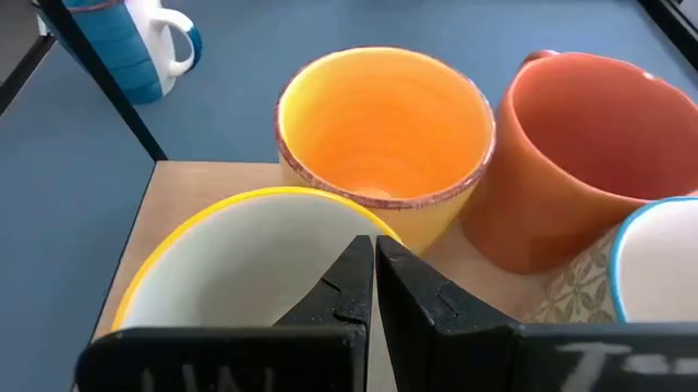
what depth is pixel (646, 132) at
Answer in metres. 0.167 meters.
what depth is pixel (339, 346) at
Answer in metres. 0.034 meters.
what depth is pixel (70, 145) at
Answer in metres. 0.305 meters.
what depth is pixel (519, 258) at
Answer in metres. 0.188 meters.
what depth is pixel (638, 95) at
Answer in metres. 0.168 meters.
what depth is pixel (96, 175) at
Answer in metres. 0.290 meters.
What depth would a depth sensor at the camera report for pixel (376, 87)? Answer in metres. 0.170 meters.
